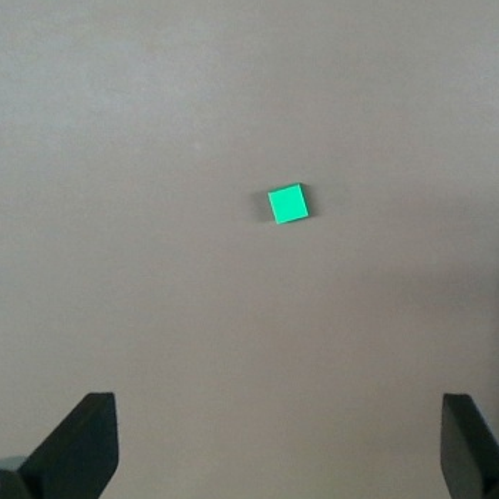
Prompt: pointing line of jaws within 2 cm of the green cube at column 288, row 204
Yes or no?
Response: No

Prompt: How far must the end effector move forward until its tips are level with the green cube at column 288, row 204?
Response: About 17.4 in, forward only.

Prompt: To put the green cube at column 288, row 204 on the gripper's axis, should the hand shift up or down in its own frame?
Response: Move up.

